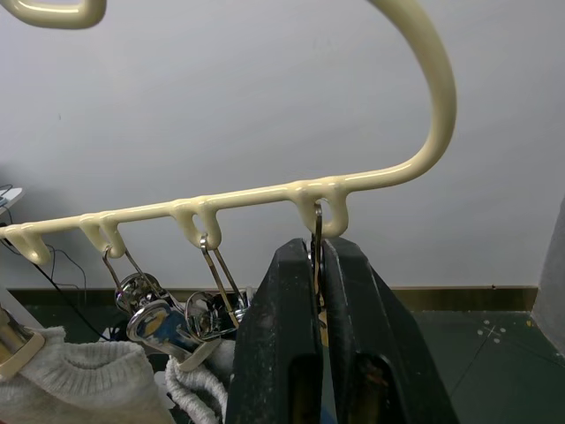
- Estimate the camera's range to point (305, 204).
- Point (305, 204) sits about 107 mm away.
- Estimate the camera's range to point (437, 123).
- Point (437, 123) sits about 89 mm away.
- Estimate the camera's range to point (442, 74).
- Point (442, 74) sits about 76 mm away.
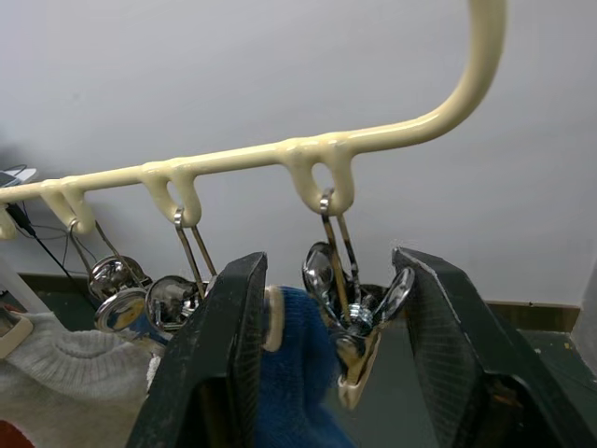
- Estimate the camera's range to point (169, 170).
- Point (169, 170) sits about 117 mm away.
- Estimate the camera's range to point (344, 365).
- Point (344, 365) sits about 102 mm away.
- Estimate the camera's range to point (66, 192).
- Point (66, 192) sits about 134 mm away.
